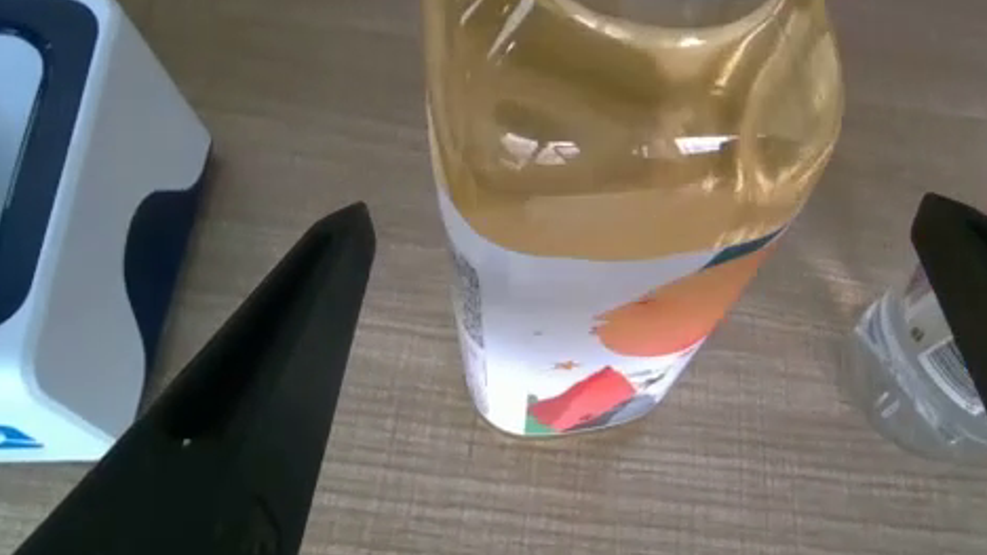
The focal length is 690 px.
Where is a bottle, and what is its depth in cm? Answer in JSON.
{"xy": [633, 68], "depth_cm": 8.4}
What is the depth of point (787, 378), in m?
0.23
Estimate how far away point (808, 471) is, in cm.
22.0
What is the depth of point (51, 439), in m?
0.17
